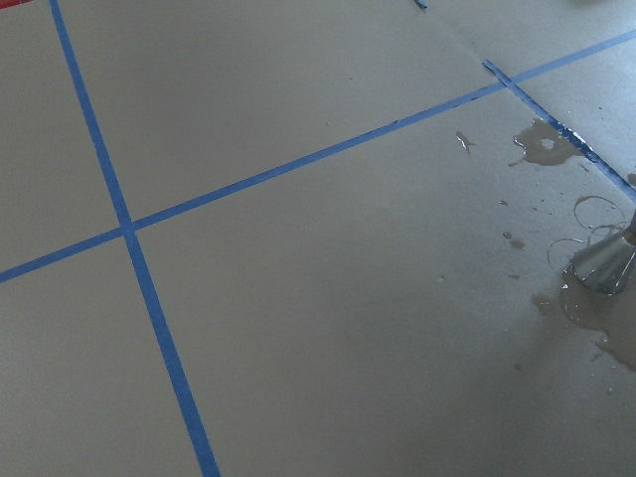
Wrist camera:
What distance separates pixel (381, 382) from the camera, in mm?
317 millimeters, roughly.
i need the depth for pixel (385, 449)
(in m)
Estimated at 0.294 meters.
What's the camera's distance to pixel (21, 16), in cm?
Its depth is about 55.7 centimeters.
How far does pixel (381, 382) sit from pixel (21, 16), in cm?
Somewhere around 59.8 centimeters.
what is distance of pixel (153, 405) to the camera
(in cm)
Looks like 31.1 centimeters.
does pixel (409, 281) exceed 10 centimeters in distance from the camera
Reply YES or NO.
YES
